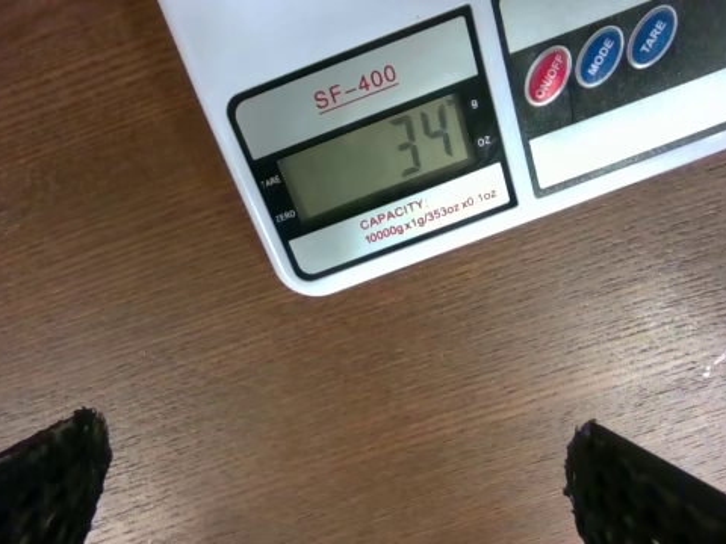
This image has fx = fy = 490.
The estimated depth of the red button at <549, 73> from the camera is 13.3 cm.
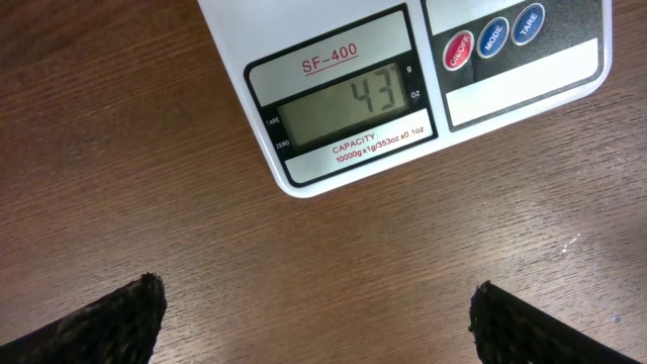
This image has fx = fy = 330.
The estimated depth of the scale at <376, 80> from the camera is 13.5 cm.
